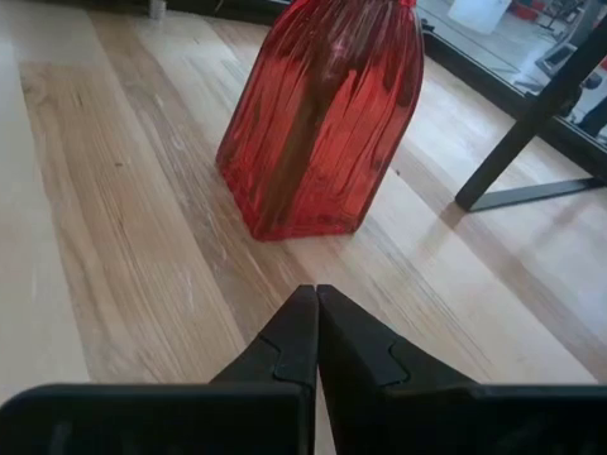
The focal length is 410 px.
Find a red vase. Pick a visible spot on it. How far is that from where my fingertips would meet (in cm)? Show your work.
Where the fingertips would meet: at (315, 298), depth ~ 10.9 cm
Red vase: at (329, 99), depth ~ 13.3 cm
Ahead = object depth - fingertip depth = 13.3 - 10.9 = 2.4 cm
Right of the fingertips ~ 0.7 cm
Down from the fingertips ~ -6.1 cm
Distance = sqrt(ahead**2 + right**2 + down**2) = sqrt(2.4**2 + 0.7**2 + (-6.1)**2) = 6.6 cm
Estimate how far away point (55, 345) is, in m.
0.104
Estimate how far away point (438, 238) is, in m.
0.198
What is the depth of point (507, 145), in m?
0.204
